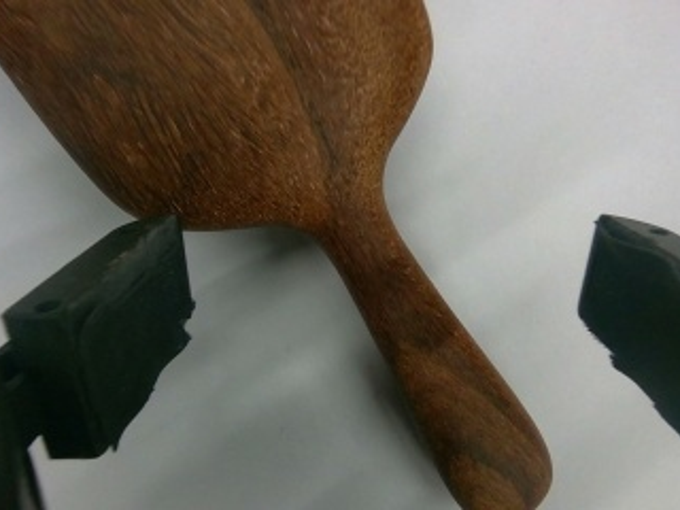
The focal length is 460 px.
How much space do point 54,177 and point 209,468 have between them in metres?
0.088

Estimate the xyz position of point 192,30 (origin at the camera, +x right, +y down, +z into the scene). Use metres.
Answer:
(-0.024, -0.036, 0.075)

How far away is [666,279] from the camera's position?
0.071 meters

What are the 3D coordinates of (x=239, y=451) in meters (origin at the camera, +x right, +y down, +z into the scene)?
(-0.028, 0.055, 0.130)

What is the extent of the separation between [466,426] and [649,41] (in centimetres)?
13.9

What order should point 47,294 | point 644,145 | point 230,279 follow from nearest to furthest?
point 47,294 < point 230,279 < point 644,145

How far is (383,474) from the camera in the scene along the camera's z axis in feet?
0.452

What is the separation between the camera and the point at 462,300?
140 mm

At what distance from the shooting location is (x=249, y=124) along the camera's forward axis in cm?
8.1

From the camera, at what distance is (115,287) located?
0.224ft

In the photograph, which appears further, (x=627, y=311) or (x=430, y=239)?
(x=430, y=239)

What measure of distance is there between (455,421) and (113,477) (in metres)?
0.092

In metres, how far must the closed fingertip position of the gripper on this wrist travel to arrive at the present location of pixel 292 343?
0.041

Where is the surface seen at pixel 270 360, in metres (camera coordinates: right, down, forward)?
(-0.019, 0.030, 0.130)

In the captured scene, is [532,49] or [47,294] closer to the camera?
[47,294]

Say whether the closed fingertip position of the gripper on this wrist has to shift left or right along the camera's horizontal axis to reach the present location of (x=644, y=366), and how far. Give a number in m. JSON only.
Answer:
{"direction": "right", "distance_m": 0.039}

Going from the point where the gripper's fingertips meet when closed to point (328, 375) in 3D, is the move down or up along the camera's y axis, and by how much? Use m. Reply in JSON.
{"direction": "down", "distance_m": 0.033}

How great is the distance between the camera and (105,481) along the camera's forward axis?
0.124m

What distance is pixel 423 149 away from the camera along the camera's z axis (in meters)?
0.135

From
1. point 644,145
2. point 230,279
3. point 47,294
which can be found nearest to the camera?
point 47,294

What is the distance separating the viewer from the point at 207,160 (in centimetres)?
8.1

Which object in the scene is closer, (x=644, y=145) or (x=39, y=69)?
(x=39, y=69)

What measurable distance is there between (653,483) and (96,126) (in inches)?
7.74

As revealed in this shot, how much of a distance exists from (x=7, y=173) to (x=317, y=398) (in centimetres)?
10.0

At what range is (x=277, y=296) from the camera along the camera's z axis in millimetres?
130

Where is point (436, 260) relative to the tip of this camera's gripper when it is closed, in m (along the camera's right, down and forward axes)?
(0.015, 0.000, 0.027)

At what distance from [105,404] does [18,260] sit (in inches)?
2.90
